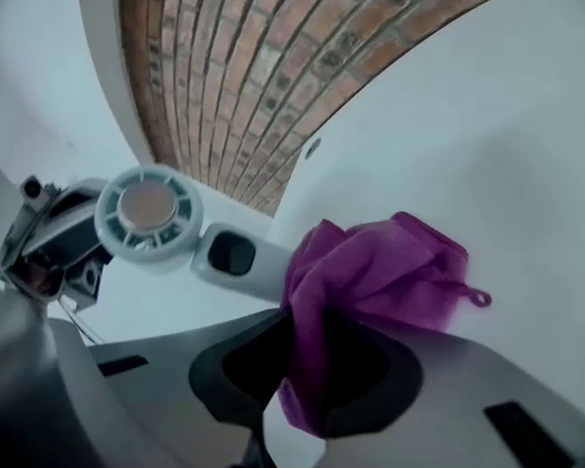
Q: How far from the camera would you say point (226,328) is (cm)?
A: It's roughly 7.6 cm from the lens.
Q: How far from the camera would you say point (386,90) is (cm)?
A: It's roughly 19.8 cm from the lens.
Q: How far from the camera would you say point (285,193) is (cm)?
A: It's roughly 43.9 cm from the lens.
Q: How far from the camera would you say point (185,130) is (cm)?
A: It's roughly 60.1 cm from the lens.
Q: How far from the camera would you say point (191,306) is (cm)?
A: It's roughly 91.6 cm from the lens.
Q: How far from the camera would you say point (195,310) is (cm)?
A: It's roughly 92.1 cm from the lens.
